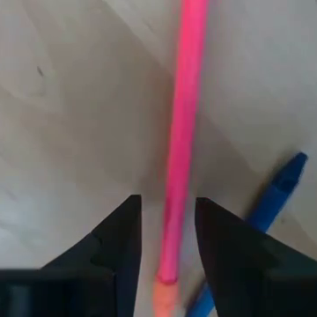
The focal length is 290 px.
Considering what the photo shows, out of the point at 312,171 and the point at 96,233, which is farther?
the point at 312,171

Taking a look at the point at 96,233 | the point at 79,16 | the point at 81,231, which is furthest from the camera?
the point at 81,231

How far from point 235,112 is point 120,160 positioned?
0.150ft

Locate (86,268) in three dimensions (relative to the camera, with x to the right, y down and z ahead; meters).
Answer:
(-0.014, 0.022, 0.056)

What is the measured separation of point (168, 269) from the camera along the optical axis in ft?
0.379

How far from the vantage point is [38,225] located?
4.86 inches

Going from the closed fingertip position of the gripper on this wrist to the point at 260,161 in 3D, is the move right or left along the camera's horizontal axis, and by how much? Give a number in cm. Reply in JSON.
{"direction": "right", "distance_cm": 3.1}

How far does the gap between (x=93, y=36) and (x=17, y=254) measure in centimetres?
10.2

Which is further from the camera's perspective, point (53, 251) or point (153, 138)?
point (53, 251)

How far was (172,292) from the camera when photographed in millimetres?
123

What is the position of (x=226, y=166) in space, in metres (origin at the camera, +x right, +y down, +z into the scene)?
(0.025, 0.003, 0.107)

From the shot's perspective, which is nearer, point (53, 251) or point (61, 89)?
point (61, 89)

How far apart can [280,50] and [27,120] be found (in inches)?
3.61

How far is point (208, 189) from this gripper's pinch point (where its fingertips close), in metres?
0.015

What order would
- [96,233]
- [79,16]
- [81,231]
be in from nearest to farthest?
[96,233]
[79,16]
[81,231]

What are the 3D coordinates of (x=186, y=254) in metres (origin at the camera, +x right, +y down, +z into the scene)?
(0.012, 0.041, 0.123)

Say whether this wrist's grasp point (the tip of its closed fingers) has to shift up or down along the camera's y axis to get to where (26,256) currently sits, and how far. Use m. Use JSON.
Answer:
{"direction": "down", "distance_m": 0.028}

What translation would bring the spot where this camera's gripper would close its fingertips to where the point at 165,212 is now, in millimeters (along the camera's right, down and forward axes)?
(-3, 3, 0)

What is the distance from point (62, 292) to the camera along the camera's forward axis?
0.035 meters

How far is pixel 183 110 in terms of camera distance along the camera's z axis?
0.096 metres

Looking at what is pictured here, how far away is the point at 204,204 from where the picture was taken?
0.316 feet

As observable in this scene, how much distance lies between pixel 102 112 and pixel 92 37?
25mm

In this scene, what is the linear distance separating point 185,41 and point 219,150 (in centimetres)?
4.0

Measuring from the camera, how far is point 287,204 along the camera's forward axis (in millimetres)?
111

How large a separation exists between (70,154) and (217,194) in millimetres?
59

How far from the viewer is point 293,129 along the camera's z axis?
101mm

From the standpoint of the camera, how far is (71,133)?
107 mm
